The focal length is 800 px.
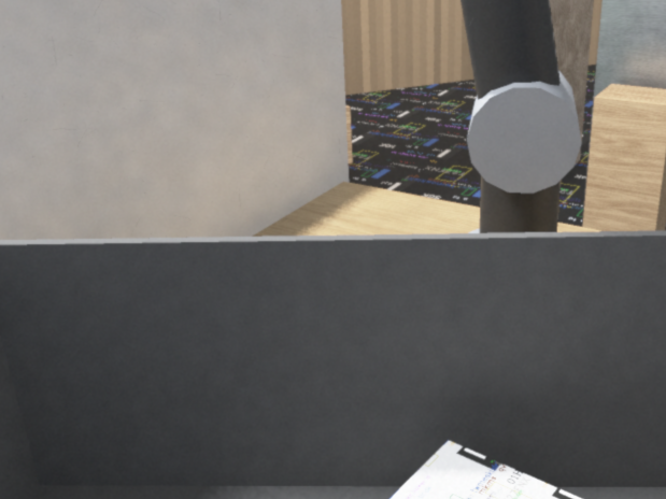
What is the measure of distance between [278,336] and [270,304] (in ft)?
0.066

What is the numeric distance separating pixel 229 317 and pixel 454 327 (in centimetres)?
12.4

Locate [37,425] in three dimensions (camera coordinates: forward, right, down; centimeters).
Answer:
(49.0, -17.8, 10.6)

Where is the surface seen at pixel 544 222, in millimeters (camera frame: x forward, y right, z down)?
(662, 176, -23)

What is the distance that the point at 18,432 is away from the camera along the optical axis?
484mm

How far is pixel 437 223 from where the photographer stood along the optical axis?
0.848 metres

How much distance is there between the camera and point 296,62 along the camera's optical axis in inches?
33.21

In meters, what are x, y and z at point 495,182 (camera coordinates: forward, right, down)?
(0.634, 0.129, -0.053)

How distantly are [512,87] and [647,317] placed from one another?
235 mm

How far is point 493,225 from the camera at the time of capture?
2.207 feet

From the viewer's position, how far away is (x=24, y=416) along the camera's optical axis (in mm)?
488

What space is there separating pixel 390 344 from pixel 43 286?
0.635 feet

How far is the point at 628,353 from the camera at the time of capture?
1.443 ft

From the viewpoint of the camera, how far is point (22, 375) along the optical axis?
0.475 m

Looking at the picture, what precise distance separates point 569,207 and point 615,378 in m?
2.087

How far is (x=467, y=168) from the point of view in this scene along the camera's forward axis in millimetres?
2791

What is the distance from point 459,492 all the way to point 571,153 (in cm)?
31.1

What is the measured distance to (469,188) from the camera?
2.619 meters
